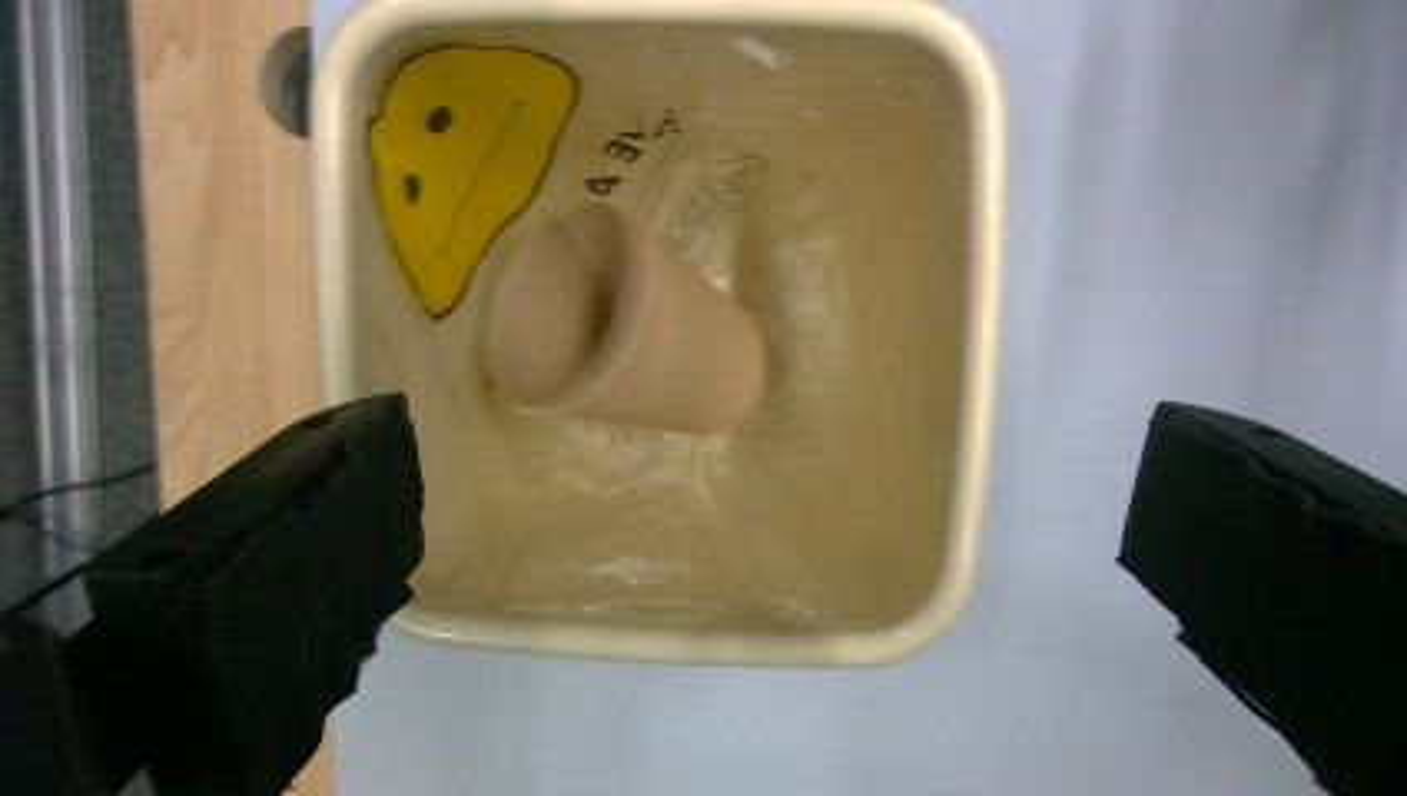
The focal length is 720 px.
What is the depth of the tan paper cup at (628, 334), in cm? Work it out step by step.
Real size ≈ 5.9 cm
Edge pixels: (617, 419), (643, 228)
Size in the image = √((643 − 617)² + (419 − 228)²) = 193 px
Distance = focal length × real size ÷ size in the image = 720 × 5.9 ÷ 193 = 22.0 cm
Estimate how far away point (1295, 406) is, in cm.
30.2
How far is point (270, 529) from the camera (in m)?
0.063
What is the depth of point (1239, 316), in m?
0.299
